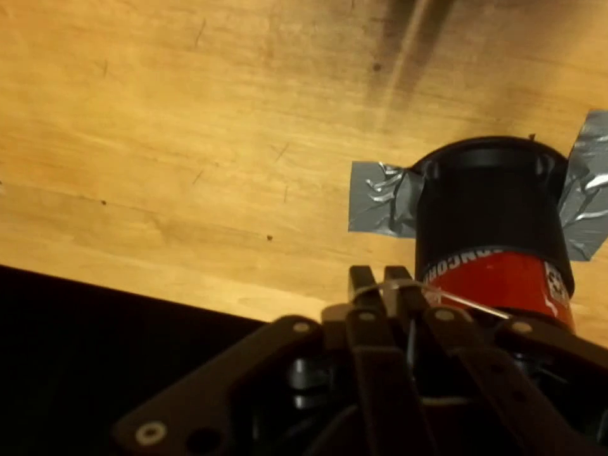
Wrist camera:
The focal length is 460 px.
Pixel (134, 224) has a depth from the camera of 37.6 cm.
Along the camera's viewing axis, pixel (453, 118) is 25.4 cm out.
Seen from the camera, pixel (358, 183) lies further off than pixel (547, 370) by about 19.0 cm.
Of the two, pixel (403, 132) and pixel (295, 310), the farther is pixel (295, 310).
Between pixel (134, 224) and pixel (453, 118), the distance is 25.8 cm.
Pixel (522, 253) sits 22.5 cm from the camera.
